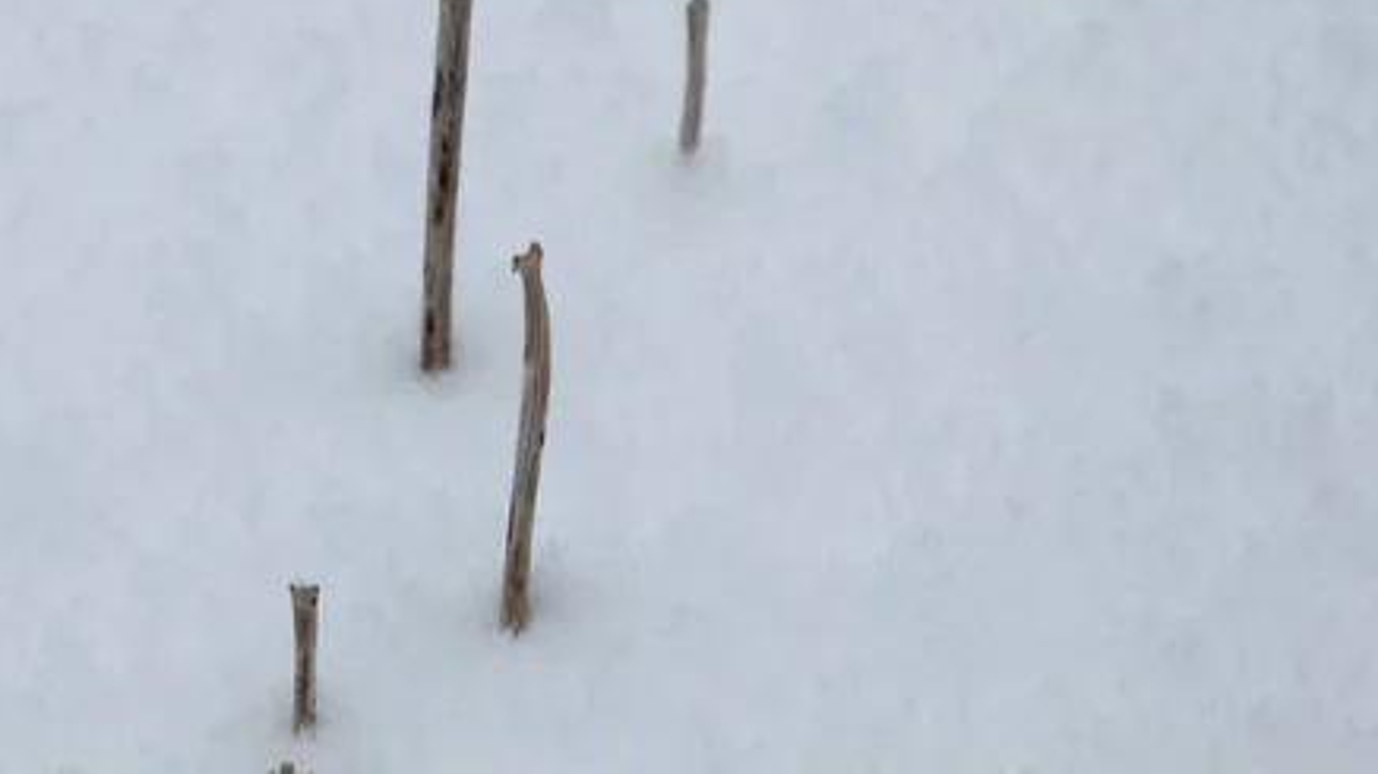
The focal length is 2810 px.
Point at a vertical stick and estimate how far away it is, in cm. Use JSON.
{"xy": [453, 26], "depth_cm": 61.0}
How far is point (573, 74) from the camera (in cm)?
74.5
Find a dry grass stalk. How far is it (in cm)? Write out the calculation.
Position in the image: (526, 440)
Edges: (516, 633), (538, 244)
Span in pixels = √((538 − 516)² + (633 − 244)²) = 390 px
Real span ≈ 8.0 cm
Distance from the camera = focal length × real span ÷ span in pixels = 2810 × 8.0 ÷ 390 = 57.6 cm
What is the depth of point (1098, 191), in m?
0.711
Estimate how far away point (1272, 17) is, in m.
0.754
